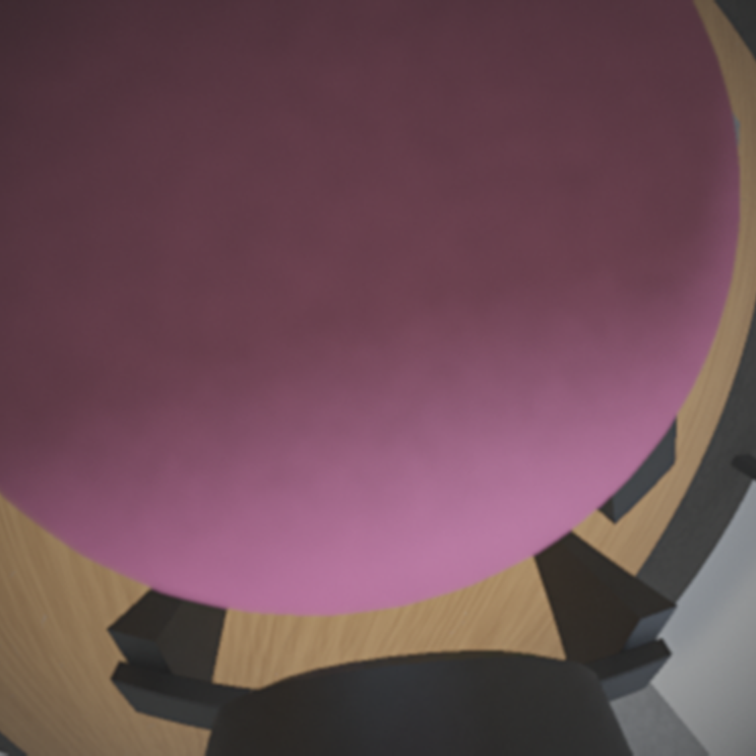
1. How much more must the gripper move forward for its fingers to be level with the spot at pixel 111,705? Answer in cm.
5
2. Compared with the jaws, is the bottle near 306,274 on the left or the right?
left
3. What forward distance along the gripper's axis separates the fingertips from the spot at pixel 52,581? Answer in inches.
2
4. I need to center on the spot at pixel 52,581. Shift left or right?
left
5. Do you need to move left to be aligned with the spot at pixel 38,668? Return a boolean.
True
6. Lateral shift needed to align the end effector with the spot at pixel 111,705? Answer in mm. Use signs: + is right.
-278
